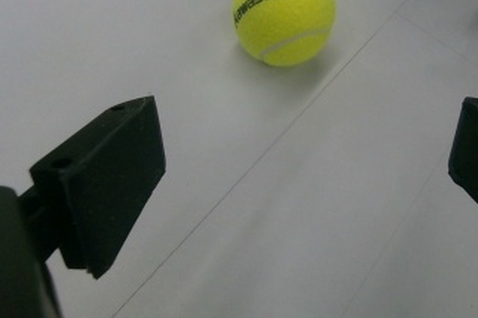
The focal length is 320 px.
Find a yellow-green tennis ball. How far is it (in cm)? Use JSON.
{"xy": [282, 8], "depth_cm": 18.2}
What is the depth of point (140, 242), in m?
0.177
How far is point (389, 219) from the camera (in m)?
0.199
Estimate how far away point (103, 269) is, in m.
0.069
